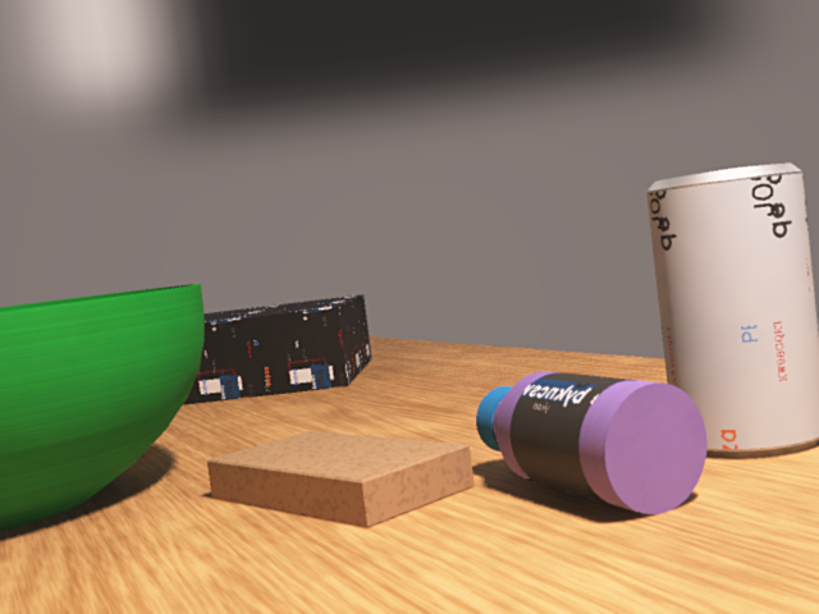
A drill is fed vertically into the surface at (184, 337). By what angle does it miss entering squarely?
83 deg.
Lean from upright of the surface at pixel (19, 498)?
51 deg.
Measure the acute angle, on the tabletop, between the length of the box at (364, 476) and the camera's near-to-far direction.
44 deg.
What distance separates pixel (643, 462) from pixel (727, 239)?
11.1 cm.
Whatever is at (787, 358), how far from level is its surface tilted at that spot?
90 deg.
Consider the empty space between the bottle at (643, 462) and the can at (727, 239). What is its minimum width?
3.9 cm.
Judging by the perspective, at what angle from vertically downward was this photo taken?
86 deg.
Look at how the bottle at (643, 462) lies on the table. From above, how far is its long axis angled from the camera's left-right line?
63 deg.
